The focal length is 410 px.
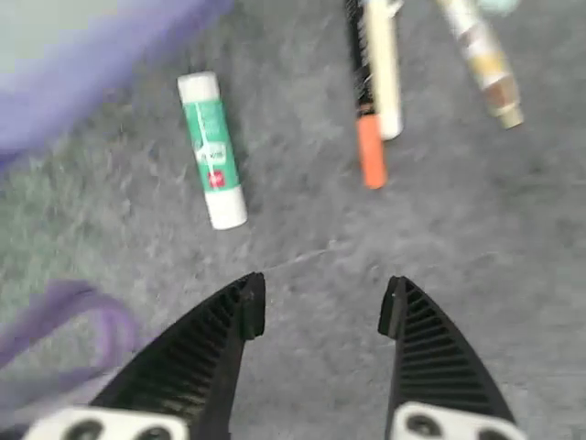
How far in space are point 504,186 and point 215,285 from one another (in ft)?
0.61

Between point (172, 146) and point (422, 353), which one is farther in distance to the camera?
point (172, 146)

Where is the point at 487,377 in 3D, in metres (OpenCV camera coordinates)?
(0.038, 0.032, 0.085)

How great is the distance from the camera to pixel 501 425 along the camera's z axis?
0.239 ft

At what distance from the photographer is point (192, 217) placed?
0.24 meters

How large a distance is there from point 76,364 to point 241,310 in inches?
7.48

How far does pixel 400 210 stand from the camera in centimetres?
25.1

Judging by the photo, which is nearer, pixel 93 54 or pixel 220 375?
pixel 220 375

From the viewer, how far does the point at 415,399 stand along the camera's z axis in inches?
3.14

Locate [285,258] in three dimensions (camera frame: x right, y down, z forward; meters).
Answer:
(-0.010, 0.023, 0.252)

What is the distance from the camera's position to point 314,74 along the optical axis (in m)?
0.23

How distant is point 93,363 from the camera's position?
0.26 m

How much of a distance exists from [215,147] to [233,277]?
8.2cm

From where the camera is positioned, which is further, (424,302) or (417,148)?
(417,148)

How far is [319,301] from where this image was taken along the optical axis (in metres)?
0.26

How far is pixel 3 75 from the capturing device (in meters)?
0.21

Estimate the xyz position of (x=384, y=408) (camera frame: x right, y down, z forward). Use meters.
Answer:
(0.056, 0.129, 0.285)

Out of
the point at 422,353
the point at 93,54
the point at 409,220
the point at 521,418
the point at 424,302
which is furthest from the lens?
the point at 521,418

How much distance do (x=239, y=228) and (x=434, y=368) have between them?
0.17 meters

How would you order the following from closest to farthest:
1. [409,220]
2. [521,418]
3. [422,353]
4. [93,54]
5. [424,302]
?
1. [422,353]
2. [424,302]
3. [93,54]
4. [409,220]
5. [521,418]

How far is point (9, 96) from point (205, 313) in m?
0.19

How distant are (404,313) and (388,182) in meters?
0.14

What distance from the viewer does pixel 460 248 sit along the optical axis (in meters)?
0.26
